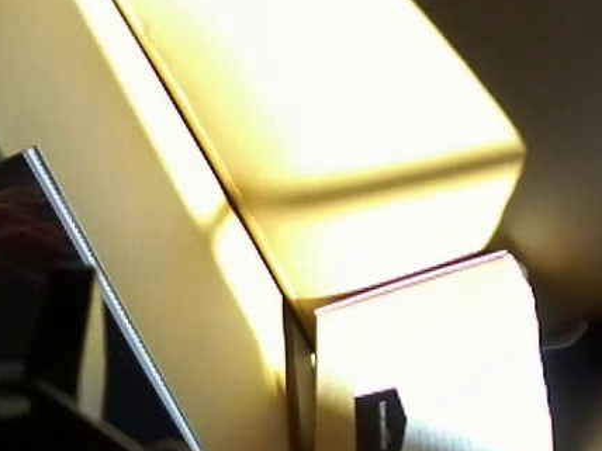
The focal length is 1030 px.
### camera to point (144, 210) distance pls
0.705 m

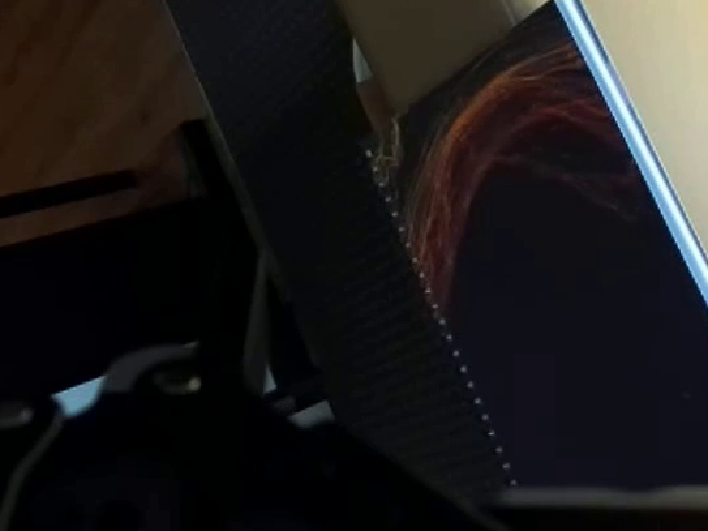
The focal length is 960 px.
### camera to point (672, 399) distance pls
0.393 m

